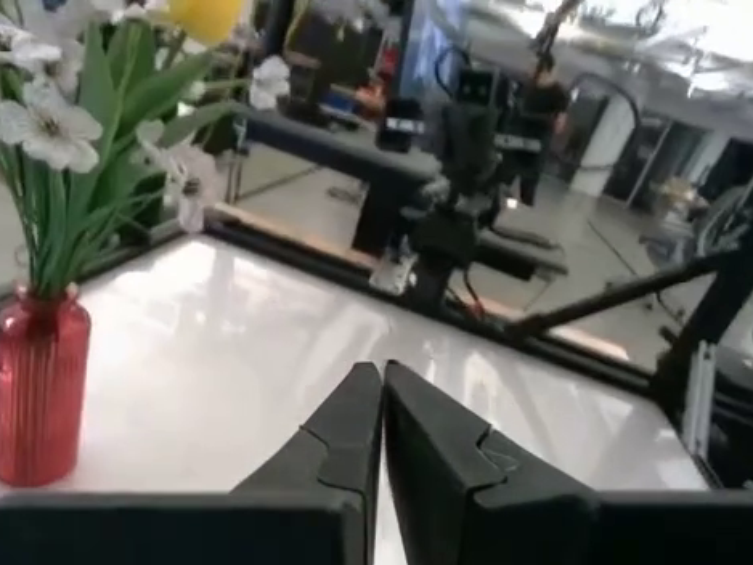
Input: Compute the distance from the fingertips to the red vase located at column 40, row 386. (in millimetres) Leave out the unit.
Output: 271
